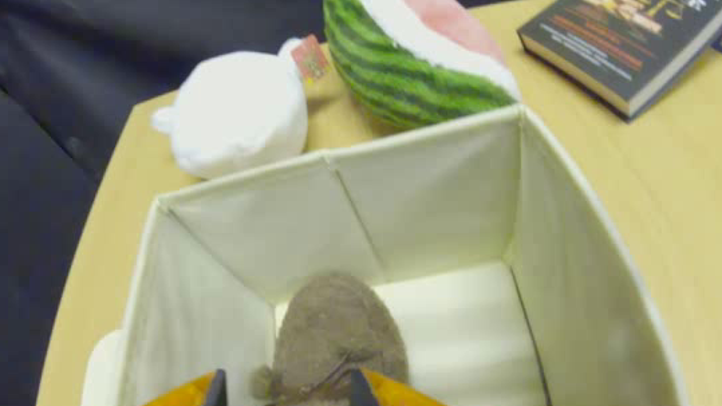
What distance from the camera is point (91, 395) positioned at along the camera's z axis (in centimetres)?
28.8

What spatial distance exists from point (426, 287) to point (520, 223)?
0.09 meters

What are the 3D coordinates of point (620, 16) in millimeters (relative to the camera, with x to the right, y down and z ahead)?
(307, -233, 378)

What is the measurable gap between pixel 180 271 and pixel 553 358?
0.719 feet

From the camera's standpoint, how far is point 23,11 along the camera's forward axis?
50.8cm

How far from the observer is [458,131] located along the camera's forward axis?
205mm

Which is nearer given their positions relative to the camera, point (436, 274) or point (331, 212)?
point (331, 212)

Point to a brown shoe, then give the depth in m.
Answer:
[334,341], 0.234 m

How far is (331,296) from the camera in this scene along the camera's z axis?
257 millimetres

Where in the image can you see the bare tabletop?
(674, 165)

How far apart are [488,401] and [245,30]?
0.68 meters

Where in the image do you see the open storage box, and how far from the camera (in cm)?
(608,326), 14.2 cm

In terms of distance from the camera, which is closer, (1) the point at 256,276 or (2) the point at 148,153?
(1) the point at 256,276

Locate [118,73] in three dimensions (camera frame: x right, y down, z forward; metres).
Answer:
(-0.434, -0.272, 0.661)

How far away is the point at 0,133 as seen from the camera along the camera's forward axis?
0.60 metres

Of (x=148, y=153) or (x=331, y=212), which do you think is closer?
(x=331, y=212)

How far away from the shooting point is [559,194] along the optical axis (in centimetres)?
17.9

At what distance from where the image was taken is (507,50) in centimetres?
51.4

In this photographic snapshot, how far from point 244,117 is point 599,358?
0.35 m

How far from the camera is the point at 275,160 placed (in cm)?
40.3
